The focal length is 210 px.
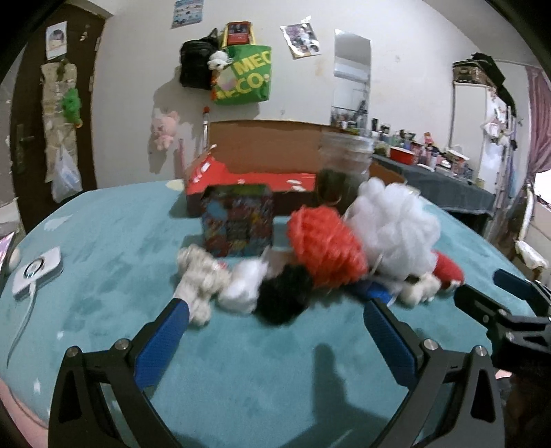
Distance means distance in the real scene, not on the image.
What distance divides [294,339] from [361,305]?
6.7 centimetres

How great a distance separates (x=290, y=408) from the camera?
88 millimetres

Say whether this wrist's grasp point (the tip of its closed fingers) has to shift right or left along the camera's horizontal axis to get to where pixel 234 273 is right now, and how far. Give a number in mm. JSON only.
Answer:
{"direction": "left", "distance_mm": 32}

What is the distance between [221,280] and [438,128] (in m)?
2.159

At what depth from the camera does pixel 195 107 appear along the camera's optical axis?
3.513ft

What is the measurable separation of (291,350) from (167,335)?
0.079 m

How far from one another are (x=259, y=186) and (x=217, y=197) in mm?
47

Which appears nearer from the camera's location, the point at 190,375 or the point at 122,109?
the point at 190,375

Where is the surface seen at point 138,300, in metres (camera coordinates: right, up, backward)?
(-0.116, -0.052, -0.145)

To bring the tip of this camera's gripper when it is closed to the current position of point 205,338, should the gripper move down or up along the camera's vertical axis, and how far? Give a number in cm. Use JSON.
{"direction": "down", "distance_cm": 3.3}

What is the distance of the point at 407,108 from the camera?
119.9cm

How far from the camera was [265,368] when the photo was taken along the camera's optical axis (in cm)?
11.1

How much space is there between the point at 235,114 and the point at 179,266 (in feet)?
4.232

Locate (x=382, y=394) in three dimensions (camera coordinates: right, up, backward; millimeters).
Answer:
(65, -95, -91)

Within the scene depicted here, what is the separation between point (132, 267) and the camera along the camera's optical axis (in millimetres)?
180

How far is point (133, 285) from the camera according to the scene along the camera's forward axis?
0.158 metres

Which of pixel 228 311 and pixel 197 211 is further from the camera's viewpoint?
pixel 197 211

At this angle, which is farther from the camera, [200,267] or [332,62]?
[332,62]

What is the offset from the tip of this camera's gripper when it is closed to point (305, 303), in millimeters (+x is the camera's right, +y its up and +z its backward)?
(20, -8, -3)

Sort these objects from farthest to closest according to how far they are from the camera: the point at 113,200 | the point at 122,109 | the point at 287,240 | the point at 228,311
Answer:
the point at 122,109 > the point at 113,200 > the point at 287,240 > the point at 228,311

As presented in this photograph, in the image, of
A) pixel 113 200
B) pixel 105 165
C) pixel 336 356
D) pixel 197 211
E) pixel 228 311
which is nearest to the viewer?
pixel 336 356

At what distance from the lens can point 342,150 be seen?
0.173 m

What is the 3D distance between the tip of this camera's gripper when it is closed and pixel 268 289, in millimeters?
13

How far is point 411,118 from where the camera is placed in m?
1.243

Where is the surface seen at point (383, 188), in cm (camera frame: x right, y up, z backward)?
(9.2, 4.3, -16.1)

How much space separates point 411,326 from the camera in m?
0.136

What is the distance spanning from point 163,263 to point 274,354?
14.3 centimetres
